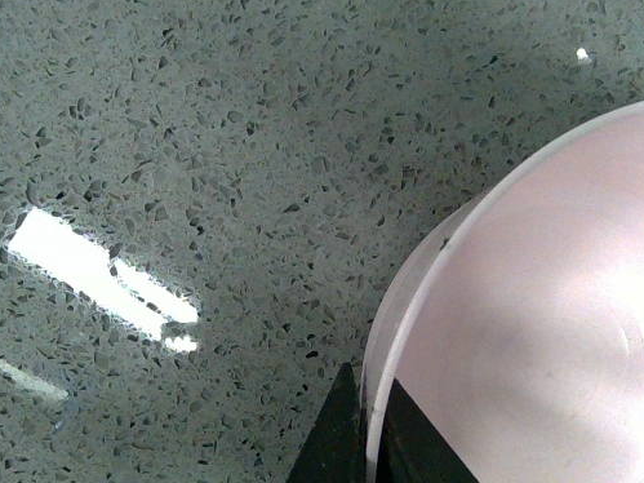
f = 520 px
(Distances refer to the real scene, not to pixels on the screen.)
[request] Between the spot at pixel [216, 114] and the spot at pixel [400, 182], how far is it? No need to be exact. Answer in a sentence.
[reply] From the spot at pixel [400, 182] to the spot at pixel [216, 114] it is 5 centimeters.
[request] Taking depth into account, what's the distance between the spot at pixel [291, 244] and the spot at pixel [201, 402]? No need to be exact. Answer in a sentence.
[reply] The 3D distance between the spot at pixel [291, 244] and the spot at pixel [201, 402] comes to 4 centimeters.
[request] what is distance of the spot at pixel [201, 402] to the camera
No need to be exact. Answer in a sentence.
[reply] The spot at pixel [201, 402] lies at roughly 12 centimeters from the camera.
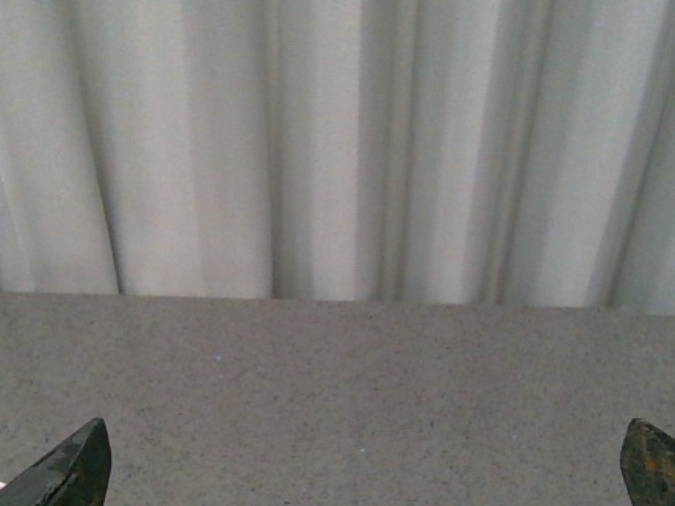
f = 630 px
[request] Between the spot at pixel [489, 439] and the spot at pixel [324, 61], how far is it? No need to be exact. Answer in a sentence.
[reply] From the spot at pixel [324, 61] to the spot at pixel [489, 439] it is 36 centimeters.
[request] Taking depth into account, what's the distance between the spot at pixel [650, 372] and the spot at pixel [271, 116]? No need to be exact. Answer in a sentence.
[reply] The 3D distance between the spot at pixel [650, 372] and the spot at pixel [271, 116] comes to 43 centimeters.
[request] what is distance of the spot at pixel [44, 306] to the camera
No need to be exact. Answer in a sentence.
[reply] The spot at pixel [44, 306] lies at roughly 66 centimeters from the camera.
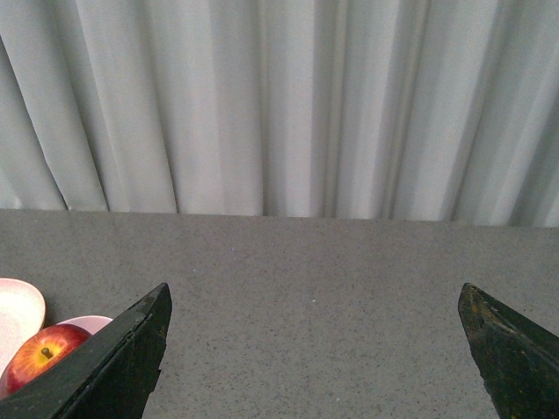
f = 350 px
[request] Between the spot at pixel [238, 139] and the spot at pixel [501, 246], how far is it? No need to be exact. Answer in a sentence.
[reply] From the spot at pixel [501, 246] to the spot at pixel [238, 139] it is 50 centimeters.
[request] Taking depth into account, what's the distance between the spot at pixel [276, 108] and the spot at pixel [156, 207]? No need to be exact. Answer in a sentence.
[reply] The 3D distance between the spot at pixel [276, 108] and the spot at pixel [156, 207] comes to 31 centimeters.
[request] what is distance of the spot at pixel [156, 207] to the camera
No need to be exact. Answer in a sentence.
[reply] The spot at pixel [156, 207] lies at roughly 70 centimeters from the camera.
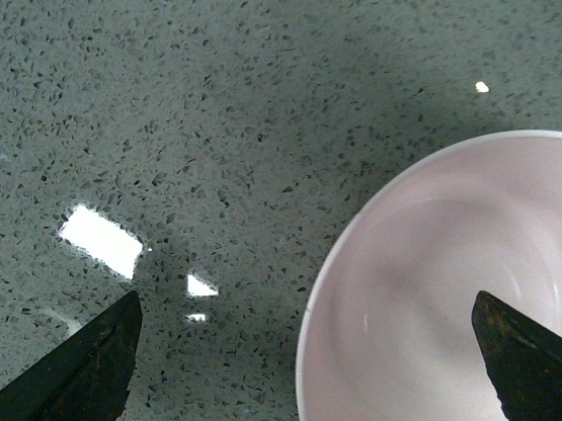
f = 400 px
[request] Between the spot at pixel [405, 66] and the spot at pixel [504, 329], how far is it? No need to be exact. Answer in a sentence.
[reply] From the spot at pixel [504, 329] to the spot at pixel [405, 66] it is 9 centimeters.
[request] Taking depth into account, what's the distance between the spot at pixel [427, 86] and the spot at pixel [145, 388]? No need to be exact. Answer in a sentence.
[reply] The 3D distance between the spot at pixel [427, 86] and the spot at pixel [145, 388] comes to 14 centimeters.
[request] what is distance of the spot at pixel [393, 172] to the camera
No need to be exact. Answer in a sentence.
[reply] The spot at pixel [393, 172] lies at roughly 13 centimeters from the camera.
